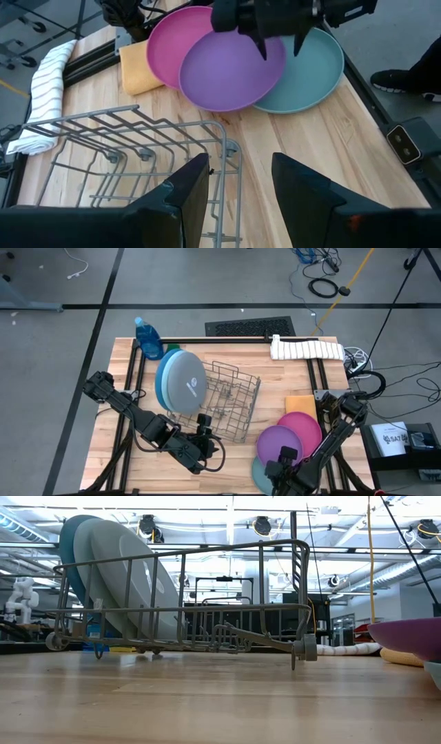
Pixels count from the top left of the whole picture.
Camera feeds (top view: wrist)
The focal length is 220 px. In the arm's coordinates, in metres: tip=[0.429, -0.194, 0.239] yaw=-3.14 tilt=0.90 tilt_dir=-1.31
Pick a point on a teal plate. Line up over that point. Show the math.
Teal plate: pixel (313, 76)
Spot straight below the gripper: (283, 220)
Error right in the image ≈ 0.081 m
Error up in the image ≈ 0.226 m
Image right, in the arm's axes = (cos(yaw), sin(yaw)) = (cos(-3.14), sin(-3.14)) = (-1.000, -0.002)
Image up, in the arm's axes = (-sin(yaw), cos(yaw)) = (0.002, -1.000)
Move = error right × image right + error up × image up = 0.081 × (-1.000, -0.002) + 0.226 × (0.002, -1.000) = (-0.081, -0.226) m
Goal = tip + move = (0.429, -0.194) + (-0.081, -0.226) = (0.348, -0.420) m
Distance to move = √((-0.081)² + (-0.226)²) = 0.240 m
Lined up to begin with (within 0.02 m)? 0.240 ≥ 0.02, so no
